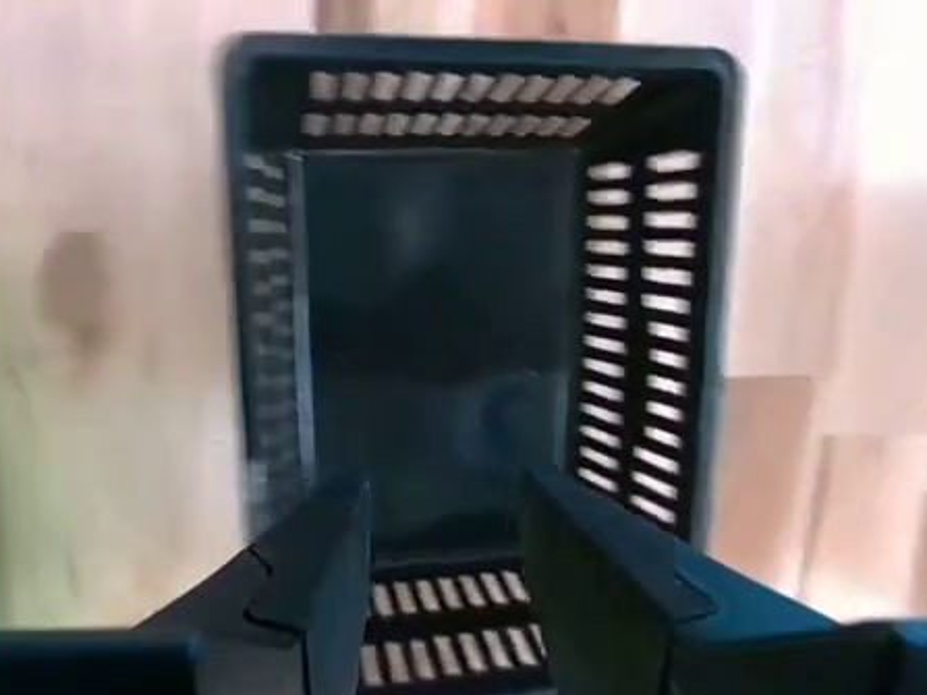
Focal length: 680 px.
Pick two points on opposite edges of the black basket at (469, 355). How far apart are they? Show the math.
Actual size: about 11.2 cm
Edge pixels: (241, 380), (718, 380)
Size in the image = 718 - 241 = 477 px
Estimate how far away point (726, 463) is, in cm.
23.1
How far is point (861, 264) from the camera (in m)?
0.225
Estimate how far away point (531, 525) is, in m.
0.097
